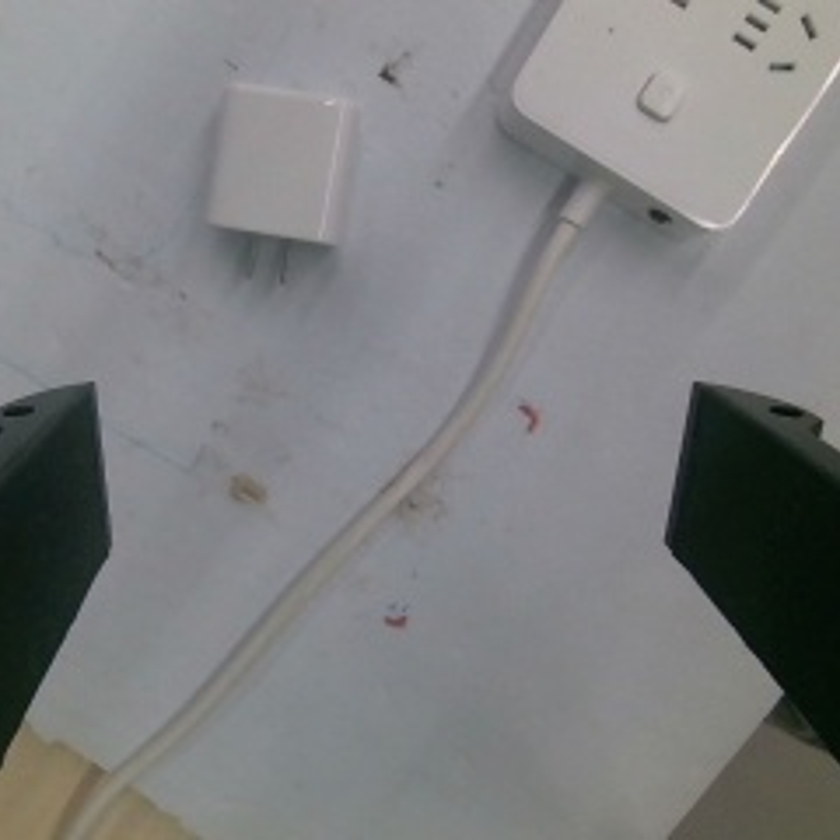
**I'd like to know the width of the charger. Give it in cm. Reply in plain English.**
The charger: about 4.6 centimetres.

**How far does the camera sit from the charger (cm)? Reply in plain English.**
The charger sits about 25.4 centimetres away.

